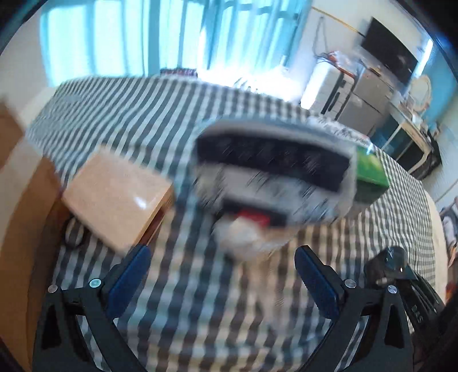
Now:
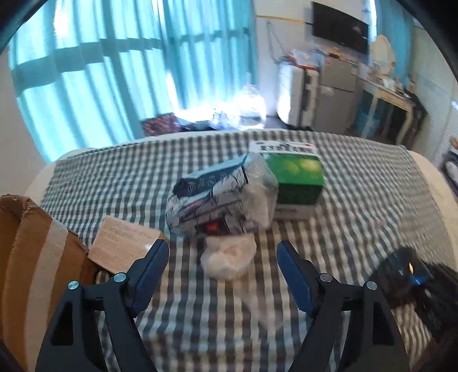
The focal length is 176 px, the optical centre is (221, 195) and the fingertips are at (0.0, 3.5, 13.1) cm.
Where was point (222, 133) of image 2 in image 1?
[264, 95]
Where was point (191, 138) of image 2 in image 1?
[226, 88]
